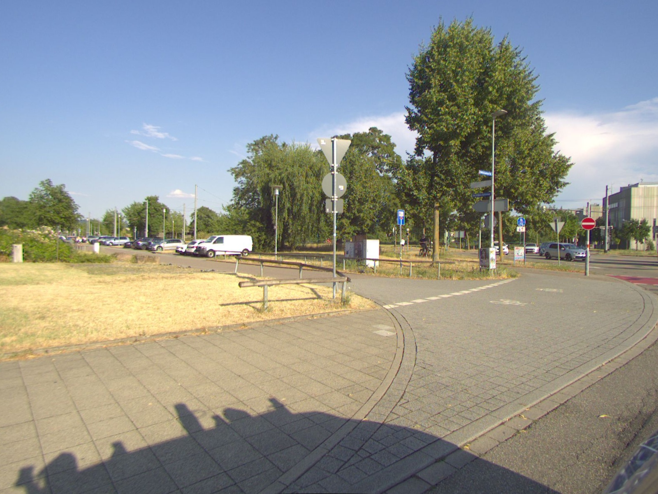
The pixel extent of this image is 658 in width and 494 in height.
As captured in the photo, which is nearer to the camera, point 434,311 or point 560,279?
point 434,311

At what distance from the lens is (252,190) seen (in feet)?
157

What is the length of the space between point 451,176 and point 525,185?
10360 mm

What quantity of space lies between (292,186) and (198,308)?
31500mm

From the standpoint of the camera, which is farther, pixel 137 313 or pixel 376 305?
pixel 376 305

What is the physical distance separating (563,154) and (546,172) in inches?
69.8

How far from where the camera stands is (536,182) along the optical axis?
28140mm

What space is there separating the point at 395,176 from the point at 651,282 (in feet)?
38.6

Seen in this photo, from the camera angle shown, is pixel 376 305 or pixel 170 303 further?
pixel 376 305

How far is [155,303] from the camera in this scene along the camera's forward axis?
784 cm

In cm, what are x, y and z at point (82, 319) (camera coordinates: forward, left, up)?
(624, 379, -107)

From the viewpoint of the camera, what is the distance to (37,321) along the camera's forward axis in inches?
237

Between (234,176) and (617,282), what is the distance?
41.7 metres

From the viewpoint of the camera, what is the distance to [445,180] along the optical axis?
19484mm

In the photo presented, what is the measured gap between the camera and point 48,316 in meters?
6.39

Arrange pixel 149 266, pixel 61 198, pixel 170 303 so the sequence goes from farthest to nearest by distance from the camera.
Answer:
pixel 61 198 > pixel 149 266 > pixel 170 303

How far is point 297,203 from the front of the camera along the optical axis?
39.3 meters

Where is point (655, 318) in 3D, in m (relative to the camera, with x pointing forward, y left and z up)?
(8.22, -6.51, -1.37)

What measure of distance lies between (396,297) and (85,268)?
13.8m

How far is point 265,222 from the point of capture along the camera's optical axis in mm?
43397

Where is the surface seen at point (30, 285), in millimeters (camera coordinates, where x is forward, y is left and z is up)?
(10535, 7760, -965)

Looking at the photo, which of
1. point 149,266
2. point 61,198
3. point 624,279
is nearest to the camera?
point 624,279

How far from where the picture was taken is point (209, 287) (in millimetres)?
10961
